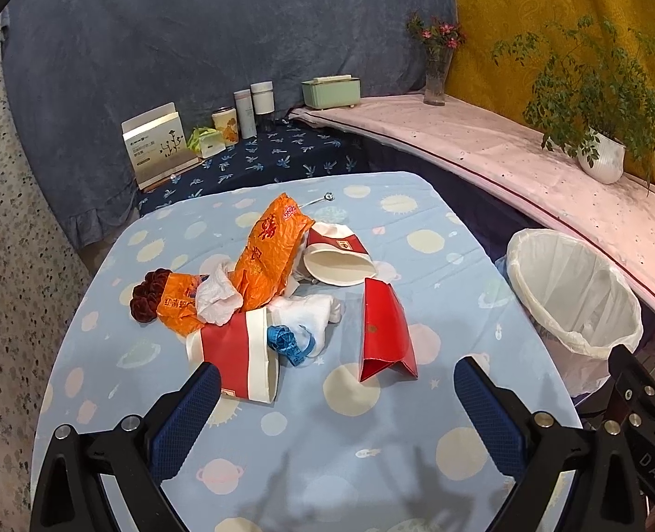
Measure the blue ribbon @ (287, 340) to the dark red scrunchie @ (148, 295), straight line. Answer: 21.8 centimetres
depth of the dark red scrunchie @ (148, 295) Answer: 32.4 centimetres
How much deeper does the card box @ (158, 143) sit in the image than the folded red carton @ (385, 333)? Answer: 55.3 centimetres
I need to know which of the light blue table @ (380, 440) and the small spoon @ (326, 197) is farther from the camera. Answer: The small spoon
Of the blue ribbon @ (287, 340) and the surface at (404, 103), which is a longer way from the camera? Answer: The surface at (404, 103)
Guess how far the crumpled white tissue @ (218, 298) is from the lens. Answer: 28.0 centimetres
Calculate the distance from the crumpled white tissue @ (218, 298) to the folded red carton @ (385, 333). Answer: 17.1 centimetres
